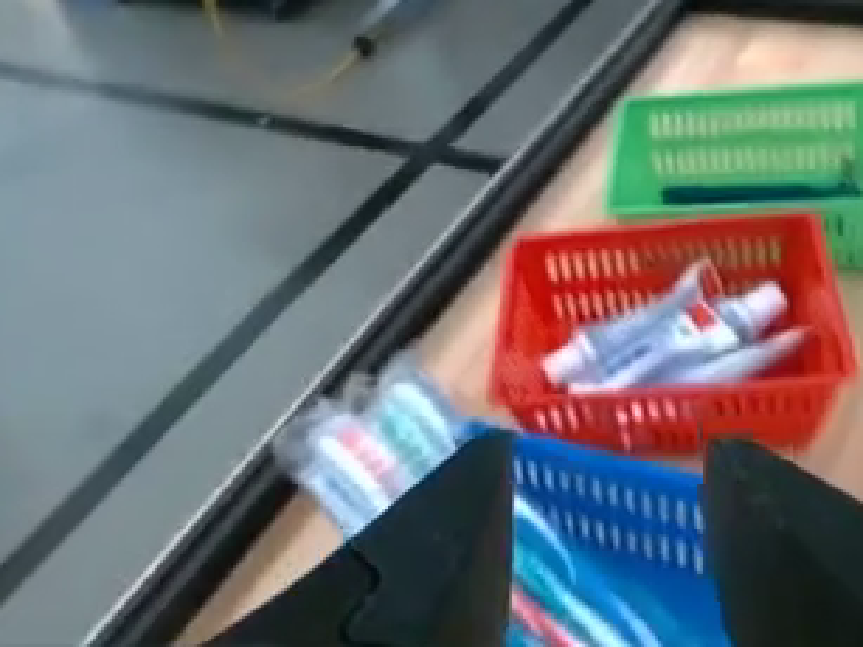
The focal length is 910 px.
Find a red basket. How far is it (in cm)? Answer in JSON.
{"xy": [588, 274], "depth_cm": 47.4}
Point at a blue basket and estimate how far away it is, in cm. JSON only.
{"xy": [619, 502], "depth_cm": 36.6}
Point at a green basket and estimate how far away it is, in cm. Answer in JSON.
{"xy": [732, 142], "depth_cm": 54.5}
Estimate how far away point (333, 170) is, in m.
2.286
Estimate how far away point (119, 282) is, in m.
2.098
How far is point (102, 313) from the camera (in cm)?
202.8
